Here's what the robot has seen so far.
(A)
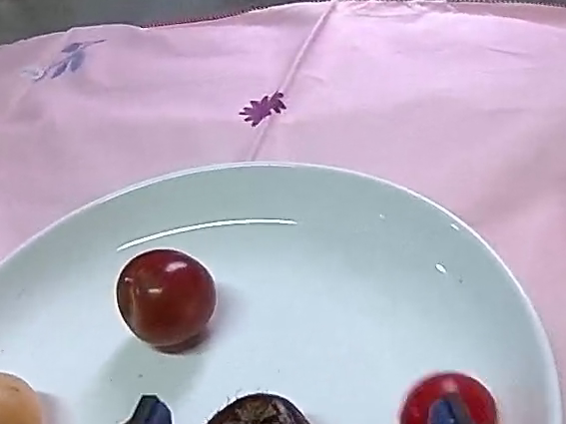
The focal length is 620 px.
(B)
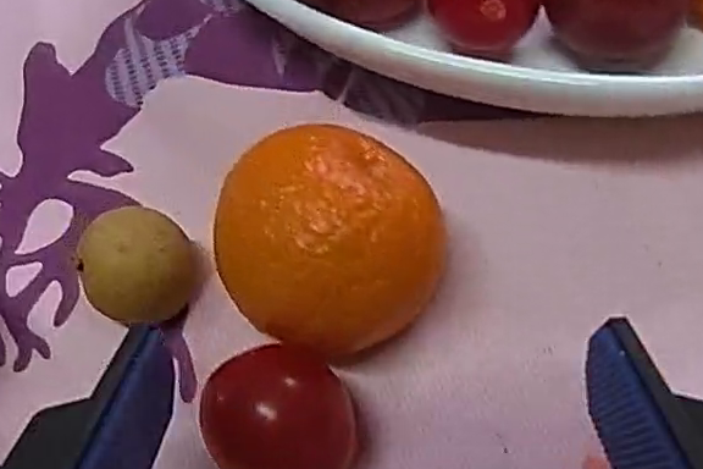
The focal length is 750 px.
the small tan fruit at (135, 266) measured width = 2.7 centimetres
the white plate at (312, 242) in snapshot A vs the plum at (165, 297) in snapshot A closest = the plum
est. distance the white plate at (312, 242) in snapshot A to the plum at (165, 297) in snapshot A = 7.4 centimetres
